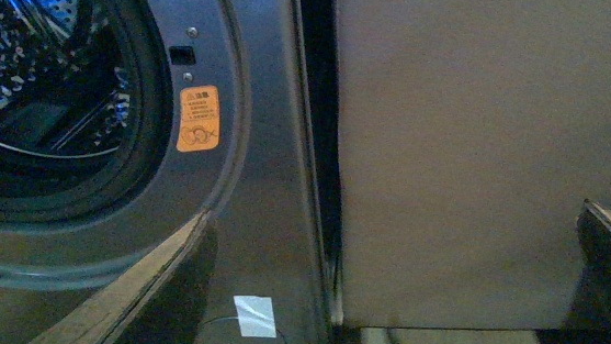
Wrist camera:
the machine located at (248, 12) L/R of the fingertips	Left.
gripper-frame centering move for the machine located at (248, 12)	Left 81 mm, down 21 mm.
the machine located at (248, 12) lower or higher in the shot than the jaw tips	Higher.
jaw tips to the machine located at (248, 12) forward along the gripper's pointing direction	228 mm.
